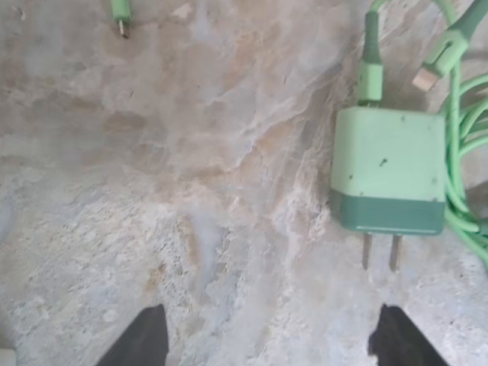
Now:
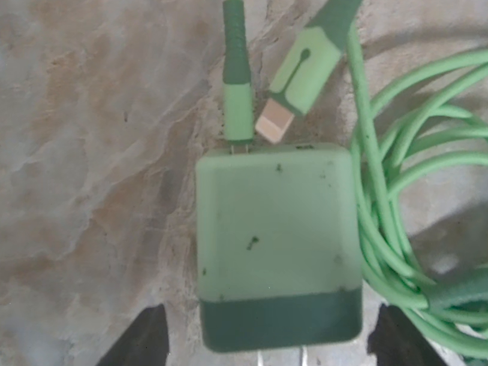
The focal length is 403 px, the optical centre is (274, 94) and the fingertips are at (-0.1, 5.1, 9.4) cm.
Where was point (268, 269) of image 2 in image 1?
[390, 180]
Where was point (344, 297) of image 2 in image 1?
[435, 205]
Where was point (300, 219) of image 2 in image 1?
[412, 152]
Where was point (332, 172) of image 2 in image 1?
[435, 126]
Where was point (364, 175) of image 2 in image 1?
[447, 136]
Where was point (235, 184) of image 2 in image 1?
[374, 124]
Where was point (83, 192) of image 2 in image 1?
[250, 126]
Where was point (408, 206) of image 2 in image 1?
[464, 169]
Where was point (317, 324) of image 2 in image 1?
[417, 220]
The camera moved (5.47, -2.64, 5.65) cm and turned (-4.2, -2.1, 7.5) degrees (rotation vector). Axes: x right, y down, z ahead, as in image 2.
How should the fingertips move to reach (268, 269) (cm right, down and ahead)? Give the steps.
Match in image 1: (390, 180)
Lens distortion: small
With the camera's turn undone = (390, 180) rotated by (4.2, 2.1, -7.5) degrees = (413, 134)
Shift in x = 413 − 268 = 145 px
Pixels from centre = 413 − 274 = 139 px
Depth = (focal length × move right − pixels from centre × move ahead) ÷ shift = (403 × 5.47 − 139 × 5.65) ÷ 145 = (2204.41 − 785.35) ÷ 145 = 1419.06 ÷ 145 = 9.8 cm
Right of the camera ≈ -0.1 cm
Down from the camera ≈ 4.0 cm
Offset = (right, down, depth) − fingertips = (-0.1, 4.0, 9.8) − (-0.1, 5.1, 9.4) = (0.0, -1.1, 0.4) cm
If I closed now, would that point be between the fingertips? maybe
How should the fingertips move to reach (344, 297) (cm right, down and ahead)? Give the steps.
Match in image 1: (435, 205)
Lens distortion: small
With the camera's turn undone = (435, 205) rotated by (4.2, 2.1, -7.5) degrees = (461, 153)
Shift in y = 153 − 297 = -144 px
Pixels from centre = 153 − 94 = 59 px
Depth = (focal length × move down − pixels from centre × move ahead) ÷ shift = (403 × (-2.64) − 59 × 5.65) ÷ (-144) = (-1063.92 − 333.35) ÷ (-144) = -1397.27 ÷ (-144) = 9.7 cm
Right of the camera ≈ 1.7 cm
Down from the camera ≈ 4.5 cm
Offset = (right, down, depth) − fingertips = (1.7, 4.5, 9.7) − (-0.1, 5.1, 9.4) = (1.8, -0.6, 0.3) cm
If I closed now, would that point be between the fingertips? yes
